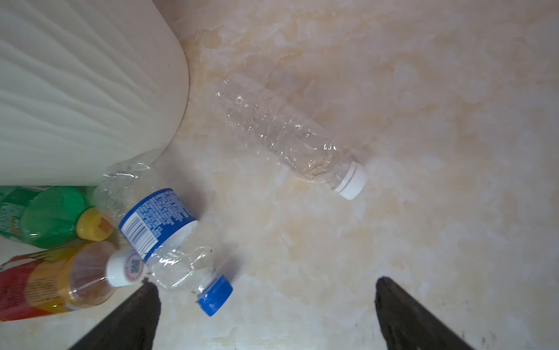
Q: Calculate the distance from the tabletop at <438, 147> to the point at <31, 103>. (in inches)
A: around 12.5 inches
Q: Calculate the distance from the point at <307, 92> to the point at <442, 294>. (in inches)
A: around 8.6 inches
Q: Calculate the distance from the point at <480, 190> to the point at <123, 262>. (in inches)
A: around 13.4 inches
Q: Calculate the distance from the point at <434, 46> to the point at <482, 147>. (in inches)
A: around 4.2 inches
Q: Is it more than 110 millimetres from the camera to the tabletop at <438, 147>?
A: yes
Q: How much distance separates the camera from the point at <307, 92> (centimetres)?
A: around 24.6 centimetres
